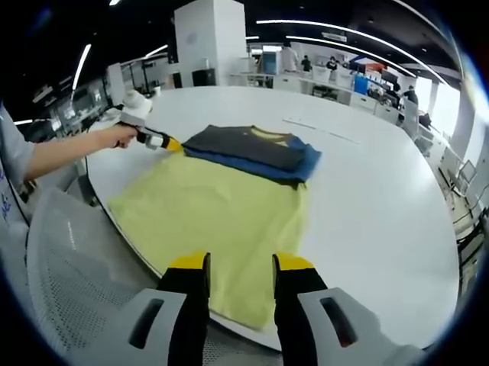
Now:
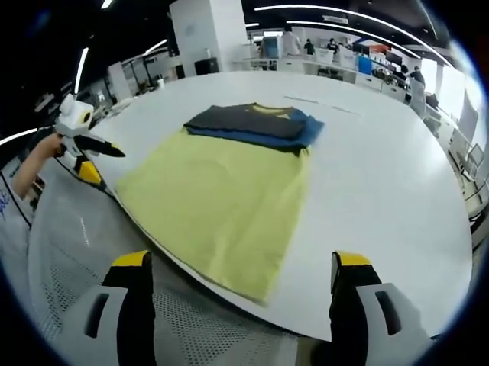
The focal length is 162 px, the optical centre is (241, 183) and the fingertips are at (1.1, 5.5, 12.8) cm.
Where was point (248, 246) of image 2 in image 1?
[249, 282]
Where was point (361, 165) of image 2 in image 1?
[356, 197]
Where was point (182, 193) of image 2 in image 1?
[182, 222]
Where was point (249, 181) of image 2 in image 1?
[248, 216]
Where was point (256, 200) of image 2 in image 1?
[255, 236]
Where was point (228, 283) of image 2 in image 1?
[229, 313]
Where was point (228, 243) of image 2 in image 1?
[229, 278]
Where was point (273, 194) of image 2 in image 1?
[272, 230]
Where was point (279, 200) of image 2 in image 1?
[278, 237]
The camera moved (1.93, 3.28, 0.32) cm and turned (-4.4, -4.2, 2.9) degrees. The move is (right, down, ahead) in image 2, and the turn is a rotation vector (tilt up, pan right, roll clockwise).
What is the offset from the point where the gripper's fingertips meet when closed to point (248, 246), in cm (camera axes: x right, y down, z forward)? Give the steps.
Same point in image 1: (249, 282)
Lens distortion: too large to triangulate
Depth ≈ 17.4 cm
Right of the camera ≈ 0.8 cm
Down from the camera ≈ 7.2 cm
Offset = (right, down, depth) - fingertips = (0.8, 7.2, 17.4) - (1.1, 5.5, 12.8) = (-0.3, 1.7, 4.6) cm
Is that point where the fingertips would close? no
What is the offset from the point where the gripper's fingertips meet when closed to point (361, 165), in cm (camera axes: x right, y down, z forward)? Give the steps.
Same point in image 1: (356, 197)
Lens distortion: too large to triangulate
Depth ≈ 23.8 cm
Right of the camera ≈ 22.2 cm
Down from the camera ≈ -3.5 cm
Offset = (right, down, depth) - fingertips = (22.2, -3.5, 23.8) - (1.1, 5.5, 12.8) = (21.1, -9.0, 11.0) cm
Is that point where the fingertips would close? no
